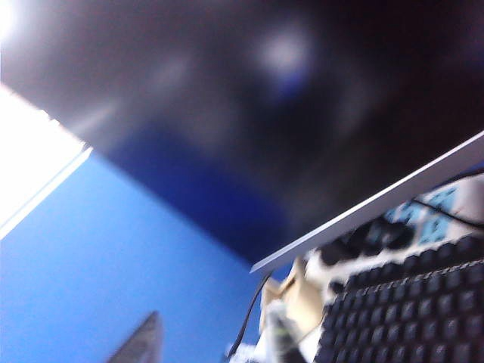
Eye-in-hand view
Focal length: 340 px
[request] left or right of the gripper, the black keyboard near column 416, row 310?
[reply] Right
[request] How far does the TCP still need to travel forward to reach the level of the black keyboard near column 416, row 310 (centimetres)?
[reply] 13.1 cm
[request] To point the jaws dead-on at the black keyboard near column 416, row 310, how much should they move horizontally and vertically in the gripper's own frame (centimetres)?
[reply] Right: 14.8 cm, then down: 16.2 cm
